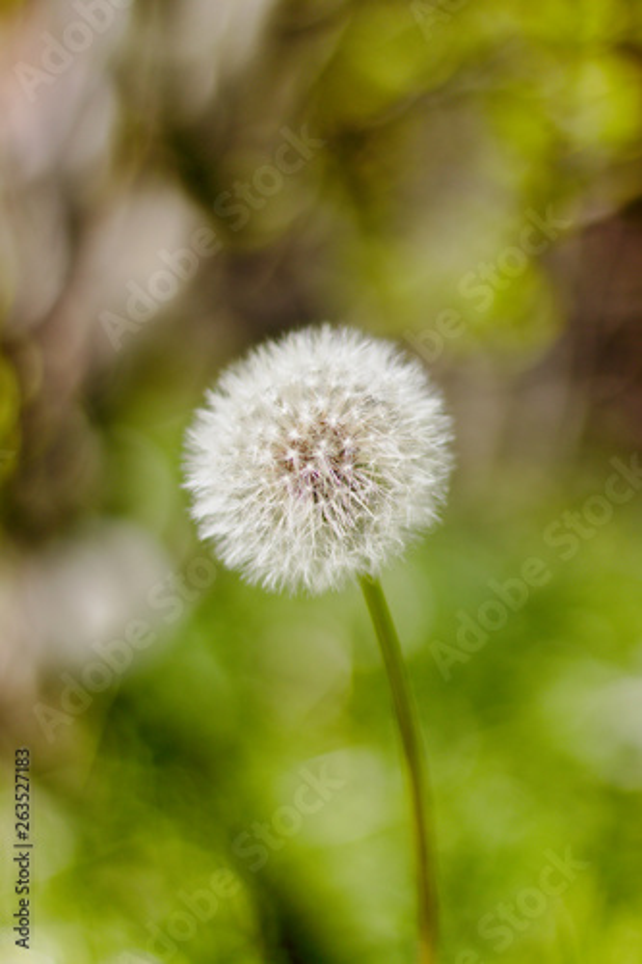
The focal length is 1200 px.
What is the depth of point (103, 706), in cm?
28.3
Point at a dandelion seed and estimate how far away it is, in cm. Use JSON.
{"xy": [319, 459], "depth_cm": 19.3}
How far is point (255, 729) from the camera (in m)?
0.273
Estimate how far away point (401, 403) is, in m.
0.199
